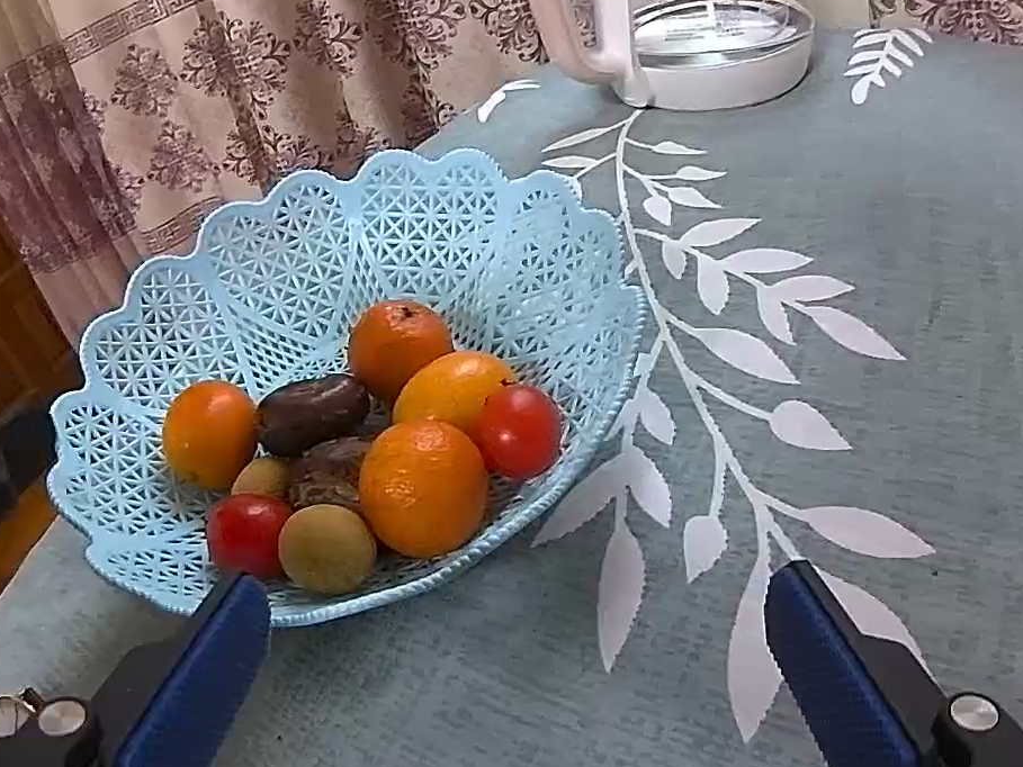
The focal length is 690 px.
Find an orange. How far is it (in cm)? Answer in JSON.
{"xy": [420, 470], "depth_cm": 18.5}
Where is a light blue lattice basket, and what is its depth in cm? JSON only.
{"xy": [520, 267], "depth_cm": 27.8}
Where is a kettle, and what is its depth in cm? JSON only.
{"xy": [701, 12], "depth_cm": 40.4}
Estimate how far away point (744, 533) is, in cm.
19.5
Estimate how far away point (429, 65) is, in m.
0.693
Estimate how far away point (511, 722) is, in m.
0.169
